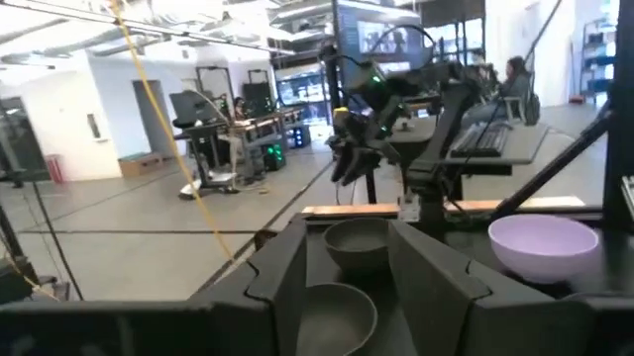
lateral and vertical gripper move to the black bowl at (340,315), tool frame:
Right 1.9 centimetres; down 28.7 centimetres.
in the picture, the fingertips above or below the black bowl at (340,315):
Above.
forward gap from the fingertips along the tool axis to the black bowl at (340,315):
27.3 centimetres.
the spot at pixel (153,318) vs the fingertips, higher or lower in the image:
Lower.
